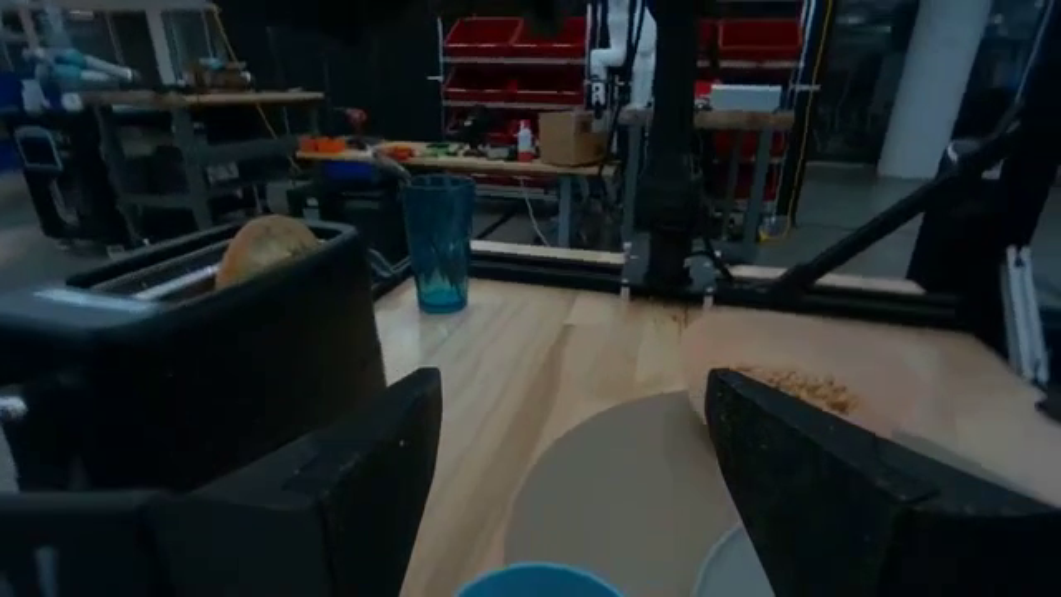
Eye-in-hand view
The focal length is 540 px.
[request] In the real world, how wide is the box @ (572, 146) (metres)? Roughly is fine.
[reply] 0.3 m or so.
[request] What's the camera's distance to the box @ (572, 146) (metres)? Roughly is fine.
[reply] Around 2.7 m.
